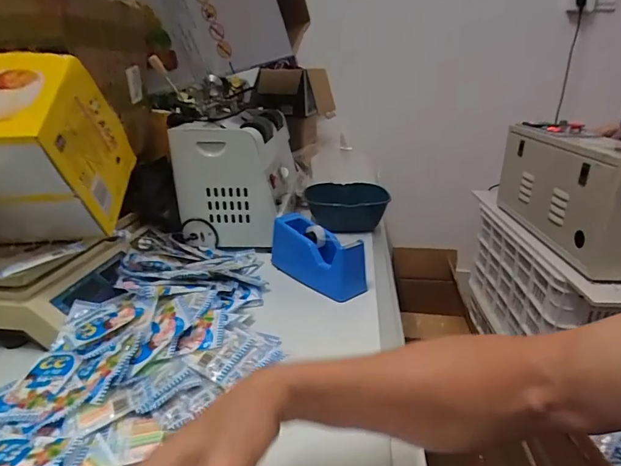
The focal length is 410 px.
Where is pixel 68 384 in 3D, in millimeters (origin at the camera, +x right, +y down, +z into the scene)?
(-275, 172, 483)

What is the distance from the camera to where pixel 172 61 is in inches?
37.30

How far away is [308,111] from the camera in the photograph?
4.961ft

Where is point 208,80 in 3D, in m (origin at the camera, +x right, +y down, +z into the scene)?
(-0.230, -0.344, 0.959)

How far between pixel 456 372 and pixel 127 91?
0.71 m

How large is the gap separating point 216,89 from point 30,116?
19.85 inches

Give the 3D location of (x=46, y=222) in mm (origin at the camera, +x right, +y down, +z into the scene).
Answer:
(-381, -15, 622)

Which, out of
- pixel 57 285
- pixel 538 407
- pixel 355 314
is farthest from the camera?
pixel 355 314

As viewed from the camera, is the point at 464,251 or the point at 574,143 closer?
the point at 574,143

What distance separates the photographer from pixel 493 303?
50.56 inches

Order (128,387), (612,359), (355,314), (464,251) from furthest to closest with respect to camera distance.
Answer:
(464,251) > (355,314) > (128,387) > (612,359)

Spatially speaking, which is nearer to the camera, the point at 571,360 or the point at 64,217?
the point at 571,360

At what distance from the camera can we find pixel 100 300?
645 mm

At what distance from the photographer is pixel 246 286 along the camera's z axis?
2.319ft

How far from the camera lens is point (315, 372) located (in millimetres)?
321

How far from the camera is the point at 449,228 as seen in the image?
1.93m

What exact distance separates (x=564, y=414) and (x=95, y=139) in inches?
26.96

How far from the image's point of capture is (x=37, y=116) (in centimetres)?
52.8

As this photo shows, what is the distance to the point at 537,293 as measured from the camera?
0.98m

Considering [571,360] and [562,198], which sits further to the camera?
[562,198]

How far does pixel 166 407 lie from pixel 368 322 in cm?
36.4

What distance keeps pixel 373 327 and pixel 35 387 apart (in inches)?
18.63

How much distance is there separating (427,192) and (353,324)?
4.019 feet
